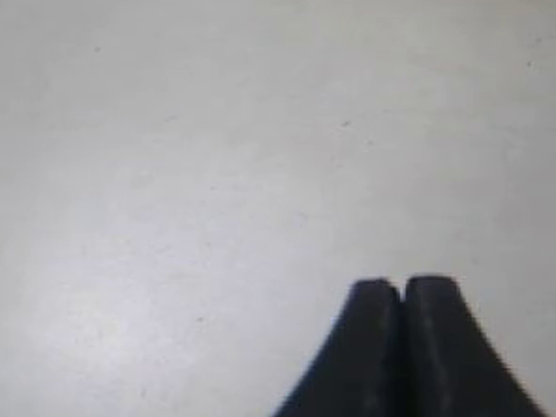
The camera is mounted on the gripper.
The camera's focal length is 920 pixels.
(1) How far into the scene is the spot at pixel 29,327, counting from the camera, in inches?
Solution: 19.3 in.
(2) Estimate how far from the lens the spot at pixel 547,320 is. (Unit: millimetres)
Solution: 363 mm.
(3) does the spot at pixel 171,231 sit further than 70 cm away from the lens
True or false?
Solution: False.
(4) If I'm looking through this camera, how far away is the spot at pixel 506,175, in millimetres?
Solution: 404 mm.
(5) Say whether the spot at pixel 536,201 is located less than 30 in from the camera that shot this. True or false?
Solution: True.
